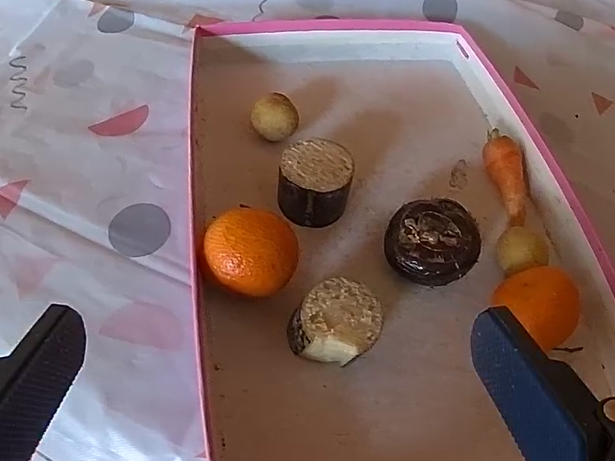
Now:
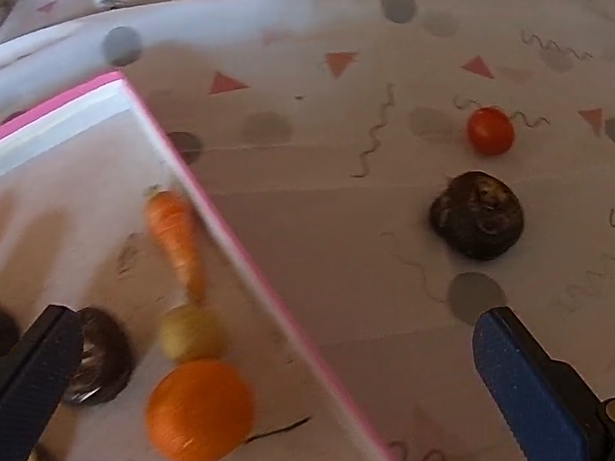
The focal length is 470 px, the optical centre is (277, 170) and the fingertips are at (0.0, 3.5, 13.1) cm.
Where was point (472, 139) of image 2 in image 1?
out of view
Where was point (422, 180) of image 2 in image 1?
out of view
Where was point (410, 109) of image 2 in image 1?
out of view
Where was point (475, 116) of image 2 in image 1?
out of view
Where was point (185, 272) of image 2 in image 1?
[514, 205]
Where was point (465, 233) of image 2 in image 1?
out of view
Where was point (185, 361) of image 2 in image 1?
[536, 266]
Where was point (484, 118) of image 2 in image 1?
out of view
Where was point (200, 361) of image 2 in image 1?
[552, 270]
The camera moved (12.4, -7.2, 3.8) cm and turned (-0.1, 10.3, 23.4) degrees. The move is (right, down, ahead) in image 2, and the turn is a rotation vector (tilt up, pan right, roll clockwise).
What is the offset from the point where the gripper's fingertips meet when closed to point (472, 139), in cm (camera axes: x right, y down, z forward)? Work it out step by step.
In image 1: out of view, so can't triangulate
Depth ≈ 26.2 cm
Right of the camera ≈ 11.6 cm
Down from the camera ≈ -1.9 cm
Offset = (right, down, depth) - fingertips = (11.6, -1.9, 26.2) - (0.0, 3.5, 13.1) = (11.6, -5.4, 13.1) cm
Between the fingers? no
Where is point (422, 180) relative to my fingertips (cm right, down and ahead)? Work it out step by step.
In image 1: out of view, so can't triangulate
Depth ≈ 25.3 cm
Right of the camera ≈ 8.1 cm
Down from the camera ≈ 0.5 cm
Offset = (right, down, depth) - fingertips = (8.1, 0.5, 25.3) - (0.0, 3.5, 13.1) = (8.1, -3.0, 12.2) cm
Between the fingers? no
